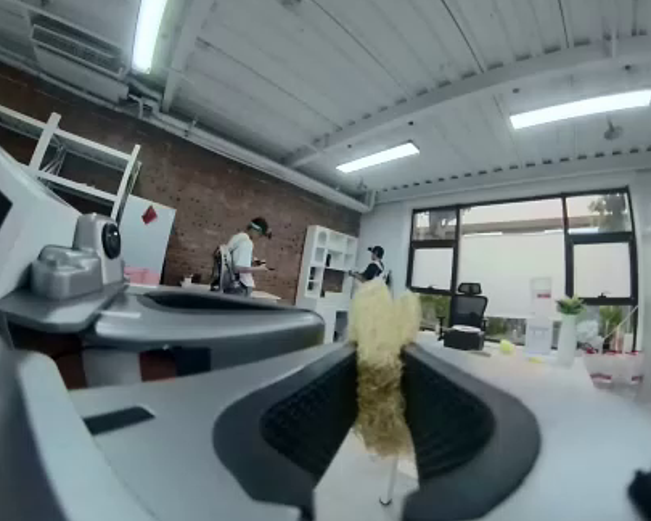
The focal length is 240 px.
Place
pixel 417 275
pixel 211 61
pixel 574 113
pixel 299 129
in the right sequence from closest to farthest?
pixel 574 113, pixel 211 61, pixel 299 129, pixel 417 275

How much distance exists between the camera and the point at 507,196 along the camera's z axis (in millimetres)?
2959

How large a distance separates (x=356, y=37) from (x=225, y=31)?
1.172m

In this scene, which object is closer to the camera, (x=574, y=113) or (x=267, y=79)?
(x=574, y=113)

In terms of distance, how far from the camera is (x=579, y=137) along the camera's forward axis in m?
1.564

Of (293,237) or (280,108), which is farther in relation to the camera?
(293,237)

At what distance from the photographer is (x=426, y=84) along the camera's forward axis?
1739 millimetres

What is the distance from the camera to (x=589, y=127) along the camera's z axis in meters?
1.370

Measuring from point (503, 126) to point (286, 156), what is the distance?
3278 millimetres

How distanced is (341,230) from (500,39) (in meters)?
4.049

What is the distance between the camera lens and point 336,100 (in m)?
2.290

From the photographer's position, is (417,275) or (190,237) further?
(417,275)

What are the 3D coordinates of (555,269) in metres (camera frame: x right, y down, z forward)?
(3.116, 0.238, 2.413)

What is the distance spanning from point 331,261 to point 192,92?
3335 millimetres

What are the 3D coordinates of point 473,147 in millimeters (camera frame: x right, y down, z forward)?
(1851, -1442, 2476)

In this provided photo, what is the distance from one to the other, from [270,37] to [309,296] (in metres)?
3.392

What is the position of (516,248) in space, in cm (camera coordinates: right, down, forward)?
(282.3, -10.4, 289.3)

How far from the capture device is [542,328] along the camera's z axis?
206.2 centimetres

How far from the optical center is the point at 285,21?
1421mm

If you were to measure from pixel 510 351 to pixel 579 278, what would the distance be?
2564 mm

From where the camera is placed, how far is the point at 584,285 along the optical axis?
6.778 feet

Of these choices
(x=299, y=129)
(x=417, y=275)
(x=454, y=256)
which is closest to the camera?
(x=299, y=129)

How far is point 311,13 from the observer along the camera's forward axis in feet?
4.298
